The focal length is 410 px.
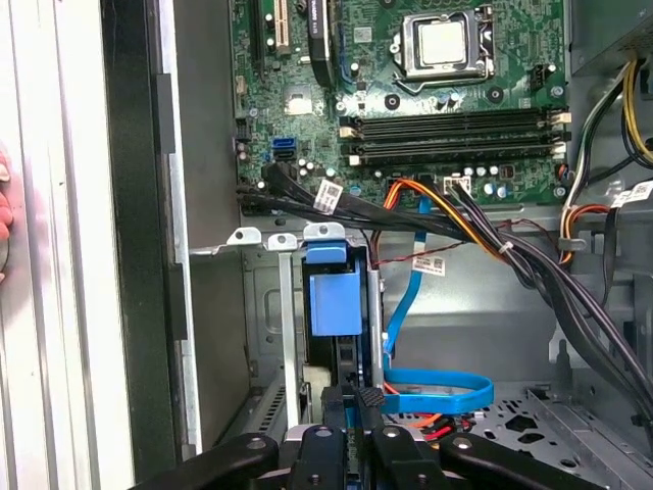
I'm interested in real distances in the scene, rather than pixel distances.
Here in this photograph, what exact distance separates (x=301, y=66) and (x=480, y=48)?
0.434ft

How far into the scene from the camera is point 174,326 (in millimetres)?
166

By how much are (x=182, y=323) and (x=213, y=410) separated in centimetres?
8.9

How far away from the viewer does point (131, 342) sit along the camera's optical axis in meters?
0.162

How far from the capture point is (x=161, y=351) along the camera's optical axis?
0.162 metres

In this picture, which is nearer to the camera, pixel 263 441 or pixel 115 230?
pixel 263 441

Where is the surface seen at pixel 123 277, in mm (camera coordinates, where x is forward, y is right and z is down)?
(161, -80, 10)

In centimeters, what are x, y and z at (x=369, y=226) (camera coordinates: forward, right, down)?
(25.1, 2.8, -1.5)

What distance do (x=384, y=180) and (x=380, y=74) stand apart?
8.0 cm

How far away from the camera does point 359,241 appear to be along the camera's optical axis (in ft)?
0.594

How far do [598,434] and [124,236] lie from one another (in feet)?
0.986

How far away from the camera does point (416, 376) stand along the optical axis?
0.218 m

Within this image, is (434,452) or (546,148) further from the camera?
(546,148)

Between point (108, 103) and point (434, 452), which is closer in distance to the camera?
point (434, 452)

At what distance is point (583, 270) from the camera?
27.0 cm

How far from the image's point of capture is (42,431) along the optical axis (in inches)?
14.25

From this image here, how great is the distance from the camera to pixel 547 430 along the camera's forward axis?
264 mm

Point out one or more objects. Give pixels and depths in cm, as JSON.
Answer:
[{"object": "disk", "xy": [334, 296], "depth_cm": 17.2}, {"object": "metal drive cage", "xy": [259, 237], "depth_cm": 17.2}]
